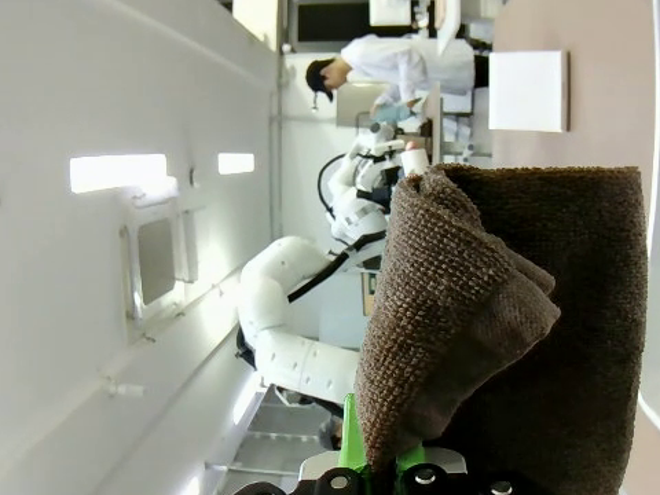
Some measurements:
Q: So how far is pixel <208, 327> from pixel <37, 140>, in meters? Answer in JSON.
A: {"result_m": 2.37}
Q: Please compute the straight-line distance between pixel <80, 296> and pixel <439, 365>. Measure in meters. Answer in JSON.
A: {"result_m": 2.53}
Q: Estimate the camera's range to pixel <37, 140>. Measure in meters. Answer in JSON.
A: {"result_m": 1.93}
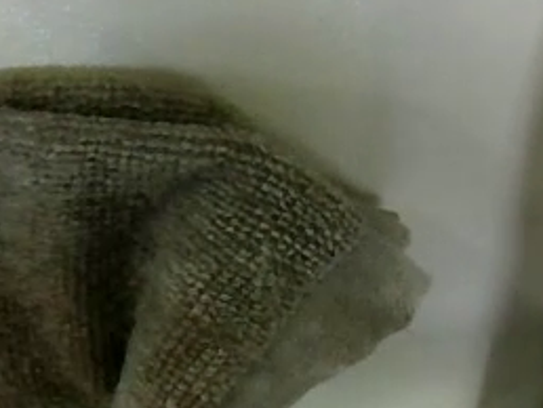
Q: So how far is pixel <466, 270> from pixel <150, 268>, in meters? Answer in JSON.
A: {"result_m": 0.07}
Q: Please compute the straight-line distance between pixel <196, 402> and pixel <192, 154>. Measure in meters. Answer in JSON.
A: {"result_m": 0.04}
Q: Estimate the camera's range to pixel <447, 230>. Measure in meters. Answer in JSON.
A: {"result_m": 0.15}
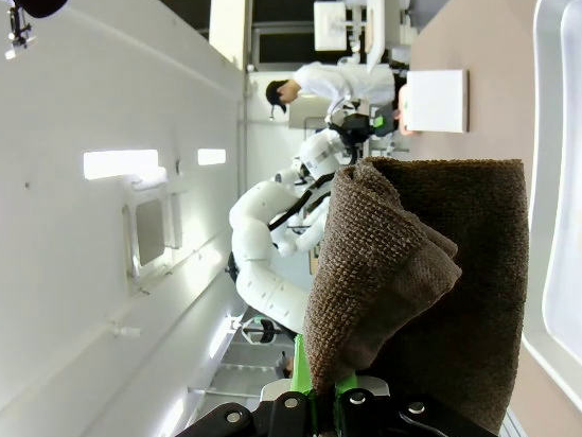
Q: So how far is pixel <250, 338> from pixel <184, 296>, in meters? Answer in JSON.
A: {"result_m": 1.48}
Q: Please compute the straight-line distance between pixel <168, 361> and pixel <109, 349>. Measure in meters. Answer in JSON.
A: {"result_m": 0.99}
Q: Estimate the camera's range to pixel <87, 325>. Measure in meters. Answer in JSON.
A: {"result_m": 2.16}
